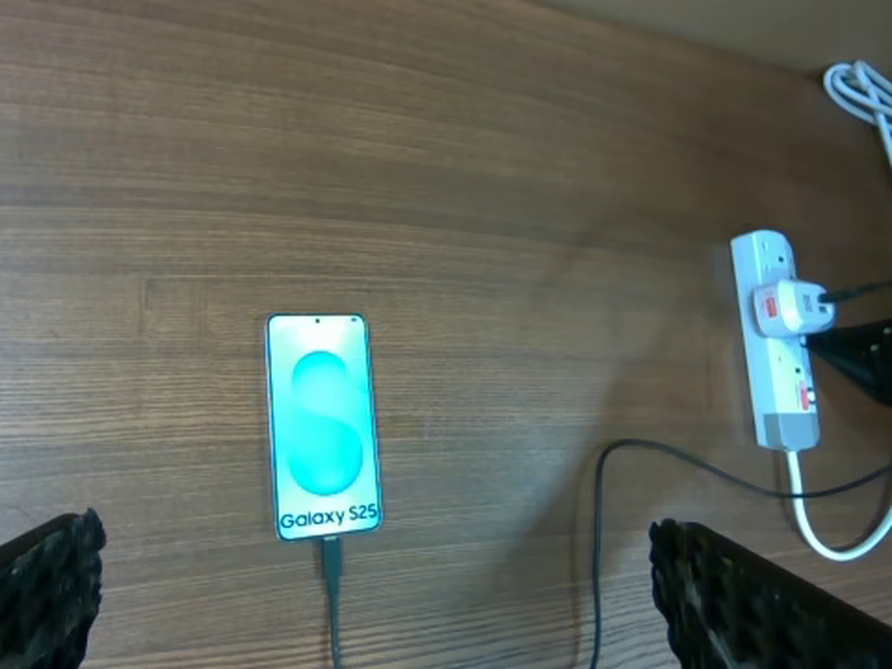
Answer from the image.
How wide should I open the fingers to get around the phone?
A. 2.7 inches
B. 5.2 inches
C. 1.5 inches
A
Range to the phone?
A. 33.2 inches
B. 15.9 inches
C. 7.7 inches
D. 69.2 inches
B
